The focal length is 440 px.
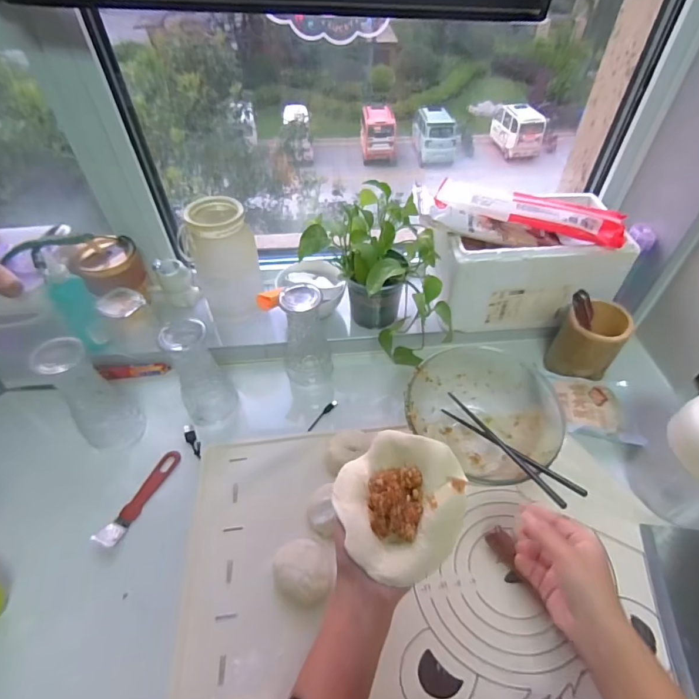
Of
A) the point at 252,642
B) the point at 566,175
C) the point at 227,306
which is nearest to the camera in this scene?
the point at 252,642

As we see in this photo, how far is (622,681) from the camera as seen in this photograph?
0.34 m

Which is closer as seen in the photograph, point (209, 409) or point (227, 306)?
point (209, 409)

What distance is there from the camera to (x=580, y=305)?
0.54 metres

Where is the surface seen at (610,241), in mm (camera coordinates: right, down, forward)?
(369, -153, 593)

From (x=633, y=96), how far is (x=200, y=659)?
0.93 meters

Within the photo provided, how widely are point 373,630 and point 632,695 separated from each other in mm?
207

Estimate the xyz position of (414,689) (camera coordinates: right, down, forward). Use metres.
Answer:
(0.068, 0.350, 0.449)

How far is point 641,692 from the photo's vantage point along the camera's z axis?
32.5cm

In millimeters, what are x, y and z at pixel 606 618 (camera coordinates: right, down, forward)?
(215, 224, 353)

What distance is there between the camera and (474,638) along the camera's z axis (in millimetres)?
473

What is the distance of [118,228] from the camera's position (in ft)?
2.31

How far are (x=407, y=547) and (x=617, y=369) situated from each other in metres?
0.52

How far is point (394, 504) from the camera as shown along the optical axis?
397mm

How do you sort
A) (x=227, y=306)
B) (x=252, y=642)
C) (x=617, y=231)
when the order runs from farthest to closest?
(x=227, y=306), (x=617, y=231), (x=252, y=642)

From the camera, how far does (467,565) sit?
52.1cm

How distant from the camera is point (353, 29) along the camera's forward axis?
0.54 m

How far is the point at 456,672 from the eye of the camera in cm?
45.5

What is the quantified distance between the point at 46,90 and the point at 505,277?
64.5cm

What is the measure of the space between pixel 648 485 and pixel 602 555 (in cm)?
24.3

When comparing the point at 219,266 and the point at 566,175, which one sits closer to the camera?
the point at 219,266

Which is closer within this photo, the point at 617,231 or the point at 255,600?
the point at 255,600

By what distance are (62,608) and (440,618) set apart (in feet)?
1.39
